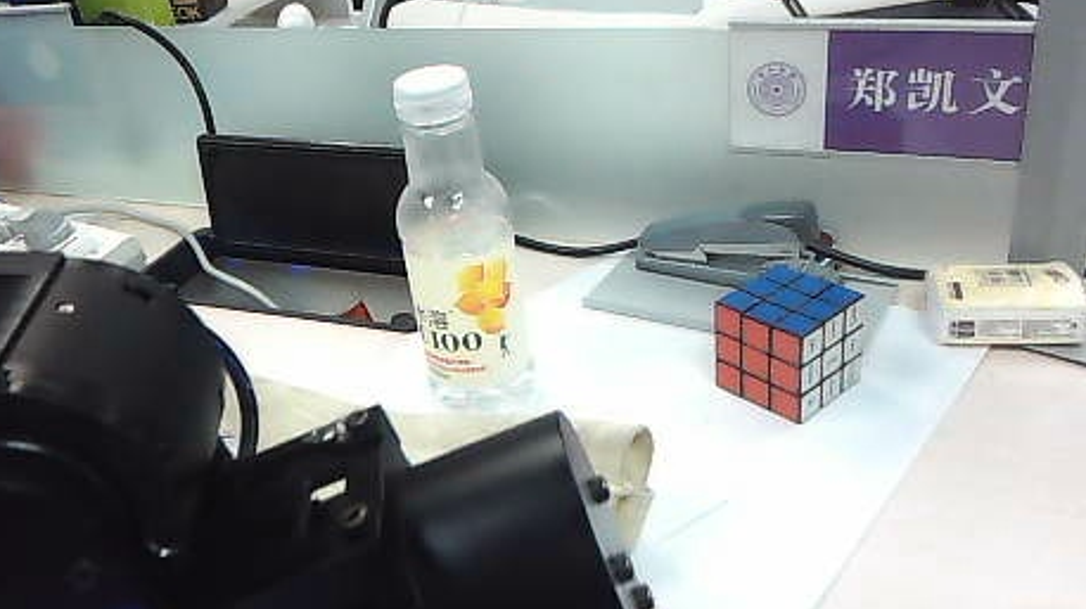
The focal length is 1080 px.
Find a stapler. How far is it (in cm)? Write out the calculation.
Position in the image: (710, 247)
Edges: (635, 259), (819, 235)
Span in the image = sqrt((819 - 635)^2 + (259 - 235)^2) = 186 px
True span ≈ 12.5 cm
Distance = focal length * true span / span in the image = 1080 * 12.5 / 186 = 72.6 cm
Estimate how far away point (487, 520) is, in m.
0.19
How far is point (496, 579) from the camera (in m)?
0.19
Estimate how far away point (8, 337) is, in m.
0.17
